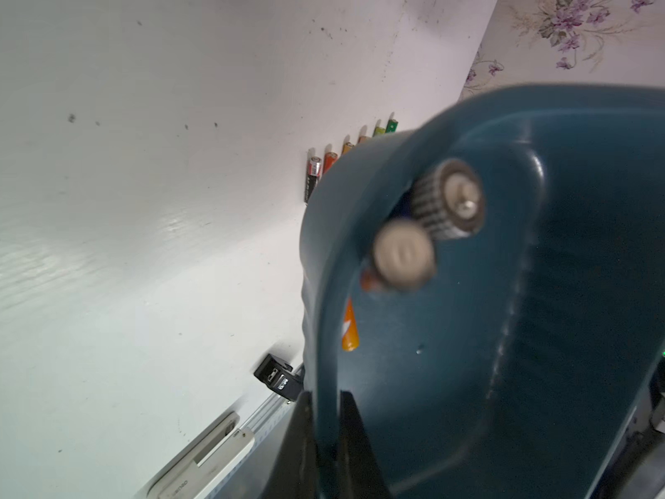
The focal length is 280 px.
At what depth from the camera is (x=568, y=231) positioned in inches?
5.73

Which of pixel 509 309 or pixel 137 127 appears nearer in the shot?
pixel 137 127

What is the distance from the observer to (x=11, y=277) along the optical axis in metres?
0.111

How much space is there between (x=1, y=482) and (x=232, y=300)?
0.147 meters

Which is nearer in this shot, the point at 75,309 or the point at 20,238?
the point at 20,238

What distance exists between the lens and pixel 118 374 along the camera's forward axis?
17.6cm

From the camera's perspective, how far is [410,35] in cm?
26.4

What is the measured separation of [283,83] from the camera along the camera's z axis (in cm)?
17.4

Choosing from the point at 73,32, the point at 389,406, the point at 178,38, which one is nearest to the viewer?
the point at 73,32

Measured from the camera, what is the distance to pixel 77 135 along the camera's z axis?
108 millimetres

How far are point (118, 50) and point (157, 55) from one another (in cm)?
1.4

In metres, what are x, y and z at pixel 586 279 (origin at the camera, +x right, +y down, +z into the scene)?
(0.132, 0.014, 0.145)

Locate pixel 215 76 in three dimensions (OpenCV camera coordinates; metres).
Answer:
(-0.059, -0.082, 0.139)

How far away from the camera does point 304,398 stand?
0.087 m

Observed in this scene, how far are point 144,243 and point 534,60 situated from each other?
2.338 feet

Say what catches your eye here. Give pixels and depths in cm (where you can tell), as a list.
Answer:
- lens (405, 255)
- wall (643, 48): 45.4 cm

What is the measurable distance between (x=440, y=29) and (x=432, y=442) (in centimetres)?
37.5

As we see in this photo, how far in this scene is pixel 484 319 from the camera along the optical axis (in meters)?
0.175
